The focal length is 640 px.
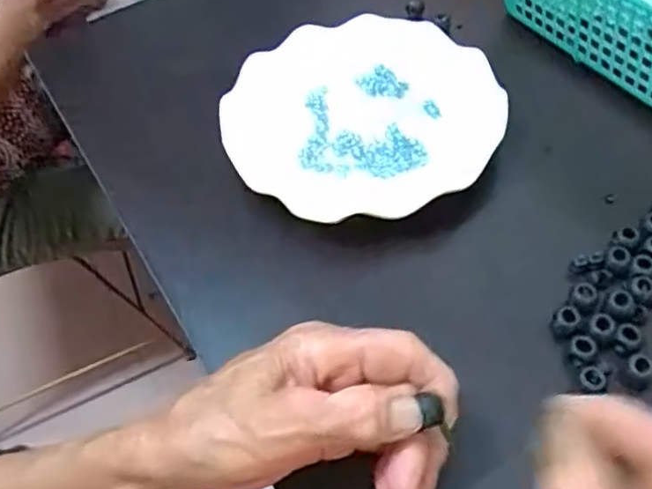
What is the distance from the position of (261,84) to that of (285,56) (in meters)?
0.032

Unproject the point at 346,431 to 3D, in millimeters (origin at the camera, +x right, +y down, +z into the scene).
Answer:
(9, 73, 257)

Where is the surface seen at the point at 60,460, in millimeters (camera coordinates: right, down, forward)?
(-119, 97, 306)

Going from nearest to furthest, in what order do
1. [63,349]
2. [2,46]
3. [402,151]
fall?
[402,151]
[2,46]
[63,349]

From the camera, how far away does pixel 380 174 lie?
40.4 cm

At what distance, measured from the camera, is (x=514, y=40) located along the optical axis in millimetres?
525

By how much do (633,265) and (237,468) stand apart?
0.754ft

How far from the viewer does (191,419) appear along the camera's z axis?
10.68 inches

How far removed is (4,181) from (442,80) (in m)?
0.617

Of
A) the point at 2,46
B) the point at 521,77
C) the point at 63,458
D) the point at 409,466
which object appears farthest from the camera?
the point at 2,46

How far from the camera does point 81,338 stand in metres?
1.116

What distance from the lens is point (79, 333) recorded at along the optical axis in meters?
1.111

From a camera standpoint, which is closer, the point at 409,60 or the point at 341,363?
the point at 341,363

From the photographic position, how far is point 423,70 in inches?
17.32

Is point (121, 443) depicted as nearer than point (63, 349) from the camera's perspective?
Yes

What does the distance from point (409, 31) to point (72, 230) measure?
0.565 m

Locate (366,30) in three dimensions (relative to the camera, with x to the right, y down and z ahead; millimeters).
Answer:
(30, -158, 457)

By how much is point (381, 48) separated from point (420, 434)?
0.939 ft

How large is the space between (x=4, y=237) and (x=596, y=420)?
791 millimetres

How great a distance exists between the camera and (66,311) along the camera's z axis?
1.090 meters

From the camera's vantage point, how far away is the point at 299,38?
0.455 meters

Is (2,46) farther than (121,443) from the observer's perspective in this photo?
Yes

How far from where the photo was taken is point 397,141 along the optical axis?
16.04 inches
